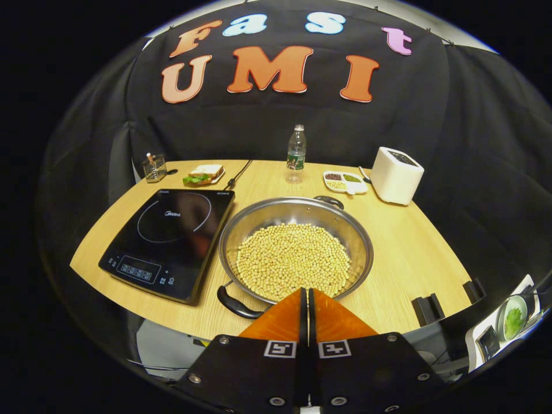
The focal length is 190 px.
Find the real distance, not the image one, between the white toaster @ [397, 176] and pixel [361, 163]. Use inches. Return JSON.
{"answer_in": 15.1}
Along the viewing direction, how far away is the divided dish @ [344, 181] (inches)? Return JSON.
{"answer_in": 24.5}
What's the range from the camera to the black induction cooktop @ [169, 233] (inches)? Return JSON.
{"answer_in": 13.1}
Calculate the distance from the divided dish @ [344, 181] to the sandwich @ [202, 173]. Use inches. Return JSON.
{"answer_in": 19.4}
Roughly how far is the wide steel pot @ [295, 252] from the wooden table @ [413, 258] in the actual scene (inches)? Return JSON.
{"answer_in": 10.9}
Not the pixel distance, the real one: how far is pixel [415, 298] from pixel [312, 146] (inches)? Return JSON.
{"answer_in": 30.2}
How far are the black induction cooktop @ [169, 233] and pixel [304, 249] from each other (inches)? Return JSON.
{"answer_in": 11.0}
